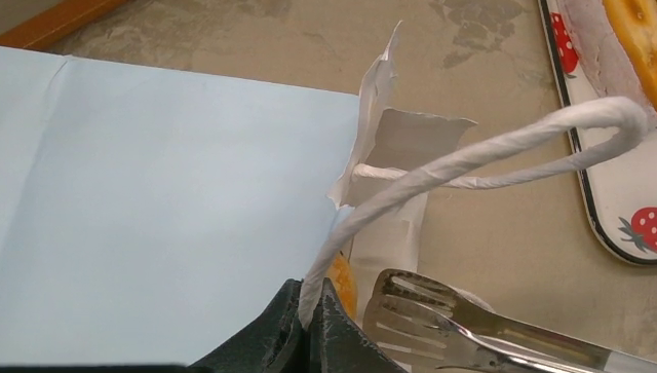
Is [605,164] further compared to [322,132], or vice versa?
[605,164]

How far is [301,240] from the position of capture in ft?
1.05

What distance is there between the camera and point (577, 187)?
388mm

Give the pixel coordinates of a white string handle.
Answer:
(467, 154)

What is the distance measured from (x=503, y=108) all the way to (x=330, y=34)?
0.17 metres

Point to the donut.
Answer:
(342, 285)

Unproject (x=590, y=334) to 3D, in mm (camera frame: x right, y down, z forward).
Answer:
(213, 120, 346)

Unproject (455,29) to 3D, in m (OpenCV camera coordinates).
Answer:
(0.120, -0.147, 0.424)

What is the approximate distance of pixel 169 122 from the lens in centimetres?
34.8

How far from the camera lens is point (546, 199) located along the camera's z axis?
14.95 inches

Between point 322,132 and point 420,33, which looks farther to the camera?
point 420,33

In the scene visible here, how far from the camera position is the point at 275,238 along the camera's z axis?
320mm

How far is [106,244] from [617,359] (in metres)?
0.33

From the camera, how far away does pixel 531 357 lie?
0.24 metres

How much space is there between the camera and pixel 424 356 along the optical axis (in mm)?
254

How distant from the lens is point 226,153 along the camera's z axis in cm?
33.9

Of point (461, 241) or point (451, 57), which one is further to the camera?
point (451, 57)

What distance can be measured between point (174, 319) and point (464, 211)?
0.24 metres

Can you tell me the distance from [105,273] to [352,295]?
17.3 cm
